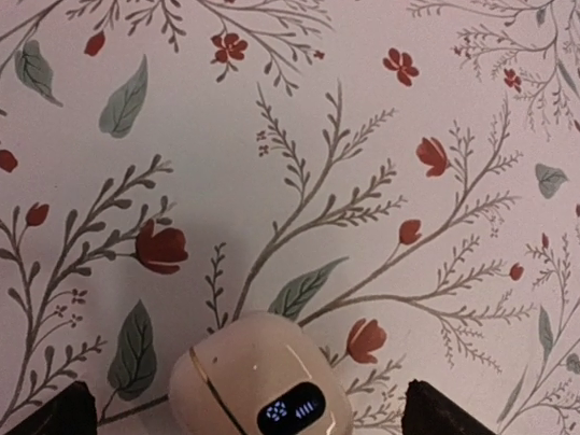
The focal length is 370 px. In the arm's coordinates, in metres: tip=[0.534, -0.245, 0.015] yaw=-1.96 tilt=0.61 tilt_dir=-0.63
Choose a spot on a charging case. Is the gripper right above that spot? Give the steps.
Charging case: at (263, 398)
Where the gripper would land: (249, 406)
Offset right in the image ≈ 0.001 m
Offset up in the image ≈ 0.006 m
Image right, in the arm's axes = (cos(yaw), sin(yaw)) = (cos(-1.96), sin(-1.96)) = (-0.379, -0.925)
Image up, in the arm's axes = (-sin(yaw), cos(yaw)) = (0.925, -0.379)
Move = offset right × image right + offset up × image up = 0.001 × (-0.379, -0.925) + 0.006 × (0.925, -0.379) = (0.005, -0.003) m
Target = tip + move = (0.534, -0.245) + (0.005, -0.003) = (0.539, -0.248) m
Length of the move = √(0.005² + (-0.003)²) = 0.006 m
Lined up (within 0.02 m)? 0.006 < 0.02, so yes
